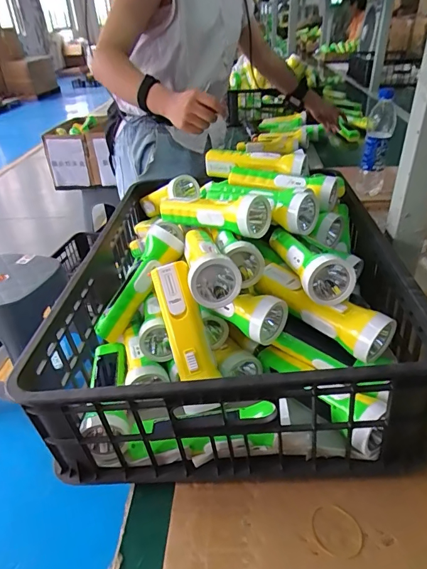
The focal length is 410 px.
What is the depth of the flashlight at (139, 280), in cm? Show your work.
Opposite edges: (174, 224), (110, 342)
Physical span ≈ 18.4 cm
Span in pixels = √((174 - 110)² + (342 - 224)²) = 134 px
Depth = focal length · physical span / span in pixels = 410 · 18.4 / 134 = 56.3 cm
